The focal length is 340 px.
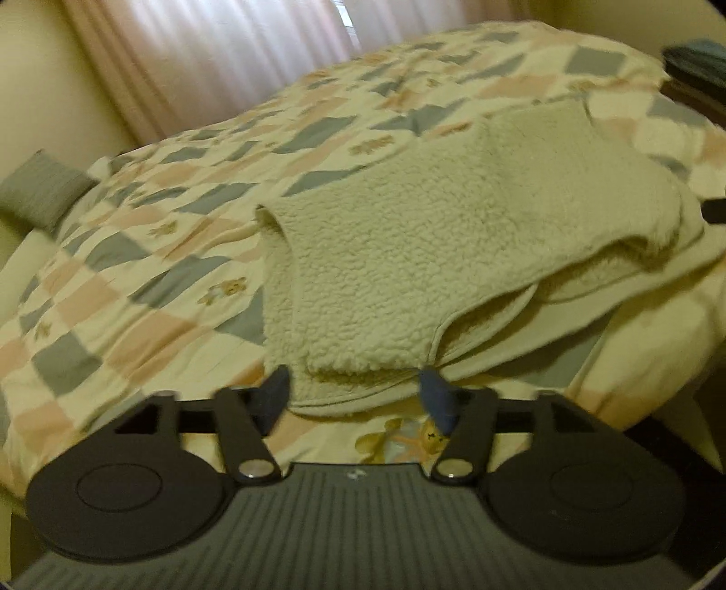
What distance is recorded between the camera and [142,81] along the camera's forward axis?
146.2cm

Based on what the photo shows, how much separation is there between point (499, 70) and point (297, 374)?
802 millimetres

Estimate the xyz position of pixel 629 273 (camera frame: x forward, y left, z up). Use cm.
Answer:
(20.2, -21.1, 1.3)

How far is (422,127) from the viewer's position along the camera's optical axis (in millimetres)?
575

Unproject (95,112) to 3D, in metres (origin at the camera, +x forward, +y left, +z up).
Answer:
(1.356, 1.577, 1.064)

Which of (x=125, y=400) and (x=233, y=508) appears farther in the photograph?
(x=125, y=400)

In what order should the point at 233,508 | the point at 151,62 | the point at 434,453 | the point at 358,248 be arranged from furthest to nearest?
the point at 151,62 → the point at 358,248 → the point at 434,453 → the point at 233,508

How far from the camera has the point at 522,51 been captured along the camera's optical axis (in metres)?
0.632

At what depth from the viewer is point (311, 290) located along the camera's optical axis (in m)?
0.317

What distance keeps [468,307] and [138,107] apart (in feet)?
7.512

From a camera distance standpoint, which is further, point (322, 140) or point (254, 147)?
point (254, 147)

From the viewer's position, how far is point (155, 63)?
1.413 m

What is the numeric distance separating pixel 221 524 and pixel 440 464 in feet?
0.146

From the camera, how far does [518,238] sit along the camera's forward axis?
0.850 feet

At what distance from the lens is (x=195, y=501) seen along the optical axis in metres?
0.047

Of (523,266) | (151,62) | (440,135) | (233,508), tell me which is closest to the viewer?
(233,508)

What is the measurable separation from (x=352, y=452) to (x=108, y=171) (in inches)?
62.33

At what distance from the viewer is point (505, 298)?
0.239 m

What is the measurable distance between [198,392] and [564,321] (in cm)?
33.9

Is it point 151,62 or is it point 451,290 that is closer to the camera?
point 451,290

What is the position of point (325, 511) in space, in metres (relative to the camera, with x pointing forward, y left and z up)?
(0.050, 0.006, -0.039)

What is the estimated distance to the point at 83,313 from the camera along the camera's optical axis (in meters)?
0.487

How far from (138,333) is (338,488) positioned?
50.1 cm
